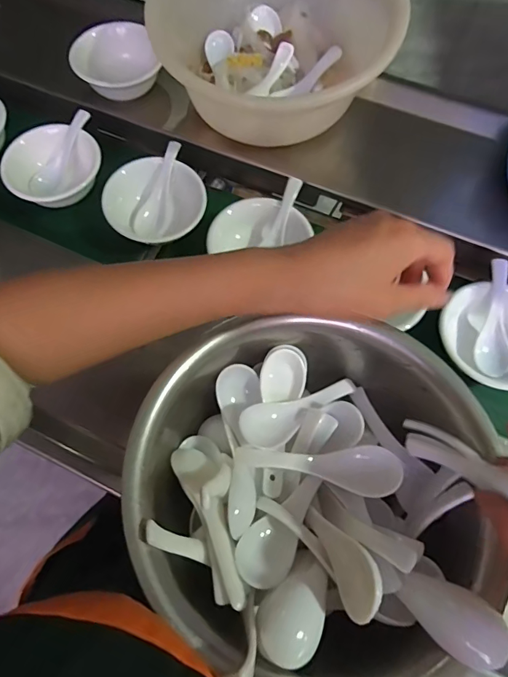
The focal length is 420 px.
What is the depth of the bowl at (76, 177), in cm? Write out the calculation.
Edges: (0, 166), (100, 166)
True size ≈ 12.6 cm
Size in pixels = 100 - 0 = 100 px
Depth = focal length * true size / size in pixels = 420 * 12.6 / 100 = 52.9 cm
